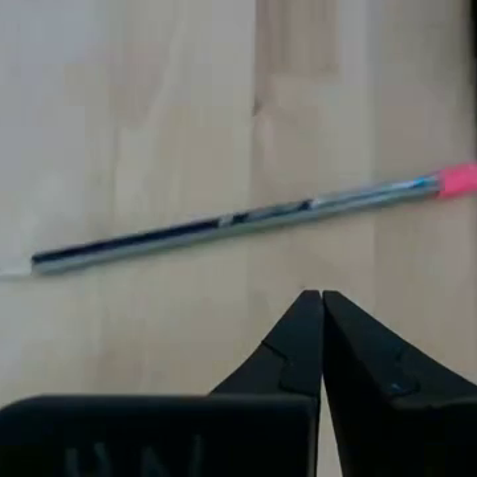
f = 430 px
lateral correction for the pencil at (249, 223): left: 0.021 meters
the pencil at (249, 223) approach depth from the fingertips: 0.050 meters
